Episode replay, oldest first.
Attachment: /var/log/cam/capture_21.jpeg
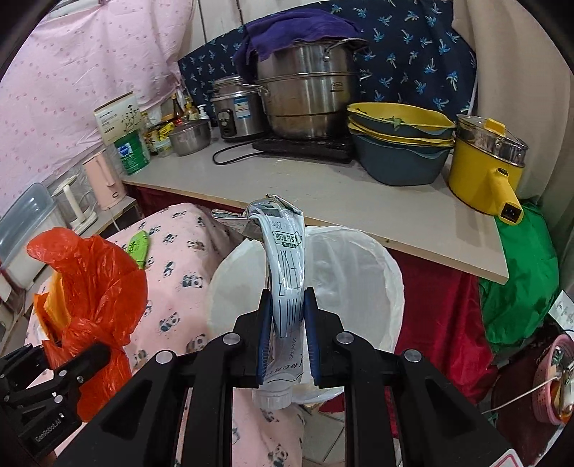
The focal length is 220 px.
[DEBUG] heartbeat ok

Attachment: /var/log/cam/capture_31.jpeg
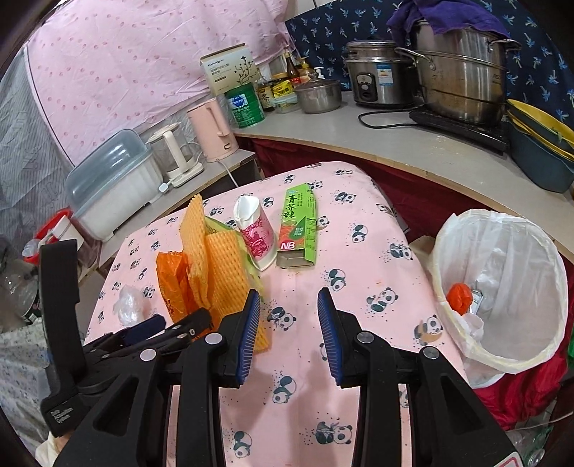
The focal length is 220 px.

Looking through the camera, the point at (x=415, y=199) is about 502 millimeters away.
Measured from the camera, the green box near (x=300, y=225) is 337 millimeters away.
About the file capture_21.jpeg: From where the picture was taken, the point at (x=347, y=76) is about 412 millimeters away.
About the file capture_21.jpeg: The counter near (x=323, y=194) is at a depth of 405 millimeters.
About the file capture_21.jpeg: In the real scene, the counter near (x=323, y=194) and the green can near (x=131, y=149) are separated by 888 millimeters, point to point.
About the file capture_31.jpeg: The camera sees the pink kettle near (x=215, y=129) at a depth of 729 millimeters.
